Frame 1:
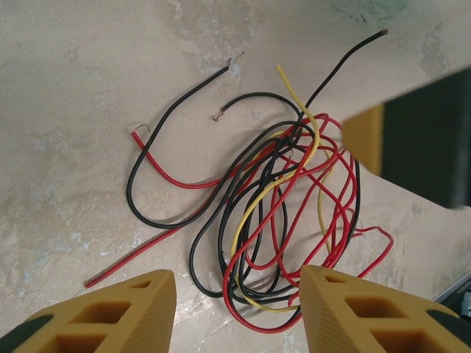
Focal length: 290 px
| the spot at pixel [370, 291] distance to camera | 2.8 inches |
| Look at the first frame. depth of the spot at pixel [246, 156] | 9.7 inches |
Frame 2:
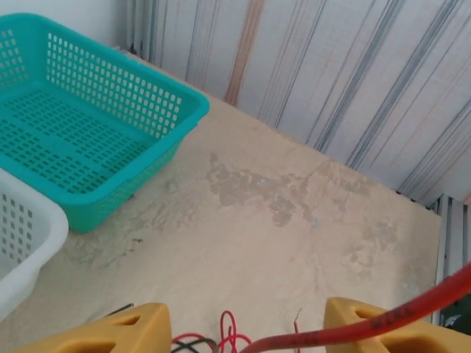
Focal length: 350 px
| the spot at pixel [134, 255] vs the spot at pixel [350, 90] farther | the spot at pixel [350, 90] |
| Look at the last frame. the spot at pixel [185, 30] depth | 29.3 inches |
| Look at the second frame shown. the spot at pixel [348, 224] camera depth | 21.3 inches |
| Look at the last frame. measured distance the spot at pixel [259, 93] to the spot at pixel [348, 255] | 15.6 inches |
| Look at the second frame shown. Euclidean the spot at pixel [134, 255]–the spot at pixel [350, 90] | 18.9 inches |
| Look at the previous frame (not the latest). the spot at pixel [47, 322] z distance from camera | 2.4 inches |
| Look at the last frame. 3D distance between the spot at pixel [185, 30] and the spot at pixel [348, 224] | 20.4 inches |
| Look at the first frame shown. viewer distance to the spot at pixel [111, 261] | 7.4 inches |
